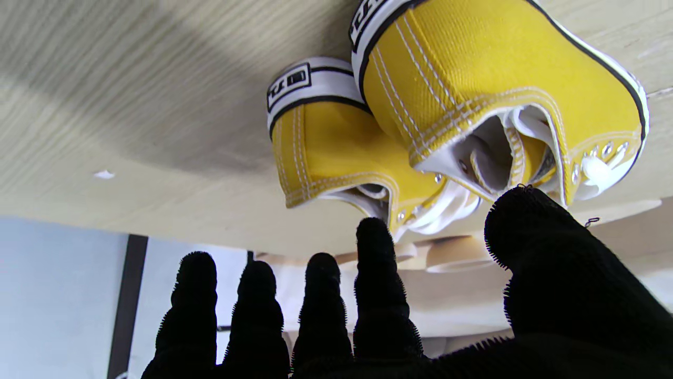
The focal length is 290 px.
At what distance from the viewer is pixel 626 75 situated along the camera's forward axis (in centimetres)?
14.5

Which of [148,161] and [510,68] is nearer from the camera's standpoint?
[510,68]

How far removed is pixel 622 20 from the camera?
137 millimetres

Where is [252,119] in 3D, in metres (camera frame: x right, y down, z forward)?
(-0.052, -0.049, 0.195)

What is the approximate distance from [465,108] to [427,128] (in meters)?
0.011

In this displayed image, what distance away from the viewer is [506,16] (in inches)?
3.52

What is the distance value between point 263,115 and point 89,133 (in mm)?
124

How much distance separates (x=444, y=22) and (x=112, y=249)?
867 mm

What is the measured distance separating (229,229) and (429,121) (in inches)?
16.72

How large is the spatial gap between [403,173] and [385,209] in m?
0.034

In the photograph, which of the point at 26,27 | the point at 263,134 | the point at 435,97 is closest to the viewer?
the point at 435,97

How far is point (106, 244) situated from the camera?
0.698m

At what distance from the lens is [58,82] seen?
15.5cm

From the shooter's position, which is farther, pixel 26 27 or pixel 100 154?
pixel 100 154

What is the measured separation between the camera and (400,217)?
0.631 ft

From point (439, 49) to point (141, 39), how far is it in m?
0.134

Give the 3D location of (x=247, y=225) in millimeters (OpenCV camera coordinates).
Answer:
(-125, 53, 443)

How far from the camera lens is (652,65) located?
167 mm

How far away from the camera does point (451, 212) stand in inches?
8.07

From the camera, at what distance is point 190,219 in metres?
0.396

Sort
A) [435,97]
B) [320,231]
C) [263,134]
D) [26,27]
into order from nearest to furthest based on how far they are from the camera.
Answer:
[435,97] → [26,27] → [263,134] → [320,231]

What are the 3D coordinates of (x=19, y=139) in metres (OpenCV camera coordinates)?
(-0.221, -0.036, 0.200)

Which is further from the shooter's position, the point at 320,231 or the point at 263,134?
the point at 320,231
